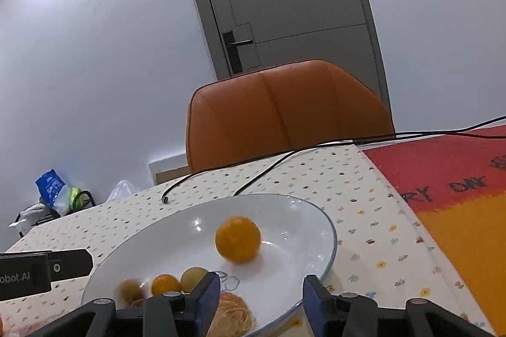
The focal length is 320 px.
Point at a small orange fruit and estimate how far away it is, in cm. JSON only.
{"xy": [237, 237], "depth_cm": 26.3}
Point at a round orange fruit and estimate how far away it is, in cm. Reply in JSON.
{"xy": [163, 283], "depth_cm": 22.9}
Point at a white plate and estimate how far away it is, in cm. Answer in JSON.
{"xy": [299, 237], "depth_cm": 26.3}
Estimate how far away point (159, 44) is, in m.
1.518
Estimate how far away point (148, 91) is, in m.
1.619
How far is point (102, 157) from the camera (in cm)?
177.1
